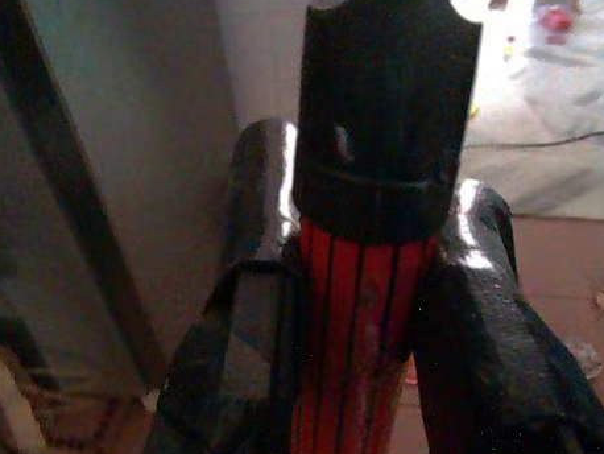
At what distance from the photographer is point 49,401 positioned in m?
0.87

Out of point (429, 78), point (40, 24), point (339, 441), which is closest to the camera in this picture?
point (429, 78)

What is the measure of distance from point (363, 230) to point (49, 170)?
61.1cm

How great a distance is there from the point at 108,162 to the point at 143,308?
217mm

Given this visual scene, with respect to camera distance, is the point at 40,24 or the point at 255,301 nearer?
the point at 255,301

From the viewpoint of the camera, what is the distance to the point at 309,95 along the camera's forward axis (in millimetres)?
64

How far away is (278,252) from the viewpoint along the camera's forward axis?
74 mm

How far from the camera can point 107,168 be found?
25.55 inches

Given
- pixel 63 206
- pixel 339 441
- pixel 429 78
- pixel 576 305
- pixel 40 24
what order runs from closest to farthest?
pixel 429 78 → pixel 339 441 → pixel 40 24 → pixel 63 206 → pixel 576 305

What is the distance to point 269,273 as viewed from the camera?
0.07m

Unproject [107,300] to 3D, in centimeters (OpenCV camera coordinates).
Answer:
(-26.1, 9.8, 73.5)

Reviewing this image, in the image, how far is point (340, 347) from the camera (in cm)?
8.1

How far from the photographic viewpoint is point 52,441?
0.89 meters

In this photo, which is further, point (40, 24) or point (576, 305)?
point (576, 305)

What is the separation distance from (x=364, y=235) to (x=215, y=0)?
3.798ft

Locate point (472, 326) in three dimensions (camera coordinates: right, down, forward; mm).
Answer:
(21, 12, 64)

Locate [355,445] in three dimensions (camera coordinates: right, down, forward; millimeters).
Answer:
(10, 40, 98)

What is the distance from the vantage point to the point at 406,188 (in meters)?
0.06

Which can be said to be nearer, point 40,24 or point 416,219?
point 416,219

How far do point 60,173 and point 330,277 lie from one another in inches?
23.61

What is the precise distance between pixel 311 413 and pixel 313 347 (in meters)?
0.02

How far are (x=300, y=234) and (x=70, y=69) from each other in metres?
0.57

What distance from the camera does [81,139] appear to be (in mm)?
590
